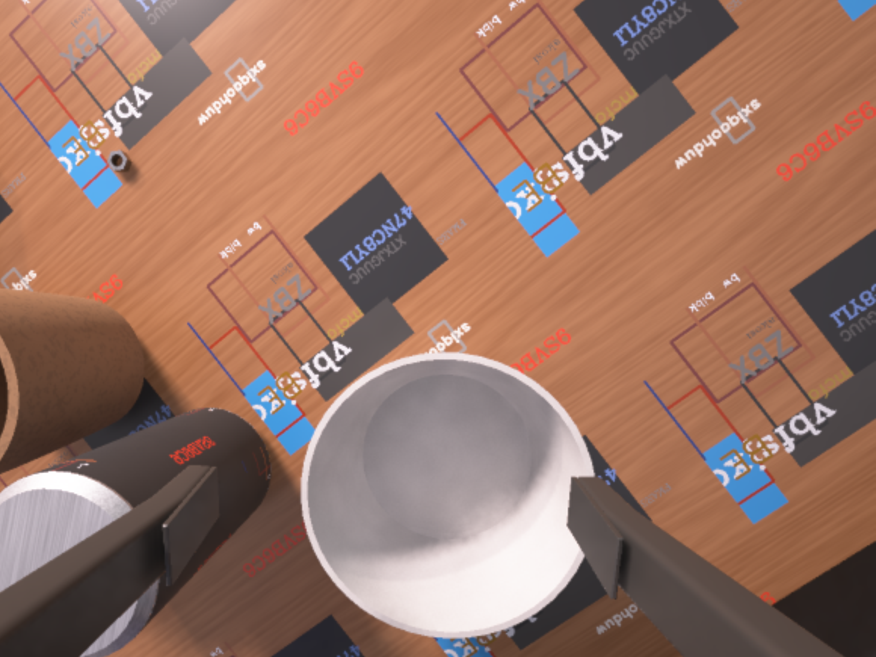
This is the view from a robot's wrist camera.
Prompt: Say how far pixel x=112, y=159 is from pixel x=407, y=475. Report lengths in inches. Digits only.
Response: 9

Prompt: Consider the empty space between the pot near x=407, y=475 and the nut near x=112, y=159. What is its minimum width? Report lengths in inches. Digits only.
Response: 7

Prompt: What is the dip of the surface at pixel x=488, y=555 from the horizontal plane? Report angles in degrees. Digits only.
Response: 77

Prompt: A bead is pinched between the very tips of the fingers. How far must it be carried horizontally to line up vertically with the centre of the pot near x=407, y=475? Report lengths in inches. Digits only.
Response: 1

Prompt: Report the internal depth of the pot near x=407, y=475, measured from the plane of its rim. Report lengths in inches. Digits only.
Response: 2

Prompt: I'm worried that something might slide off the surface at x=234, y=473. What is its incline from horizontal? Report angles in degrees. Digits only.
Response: 90

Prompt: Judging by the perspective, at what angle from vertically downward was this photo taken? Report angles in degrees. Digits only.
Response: 3

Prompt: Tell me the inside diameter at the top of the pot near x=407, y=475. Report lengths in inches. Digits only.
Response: 4

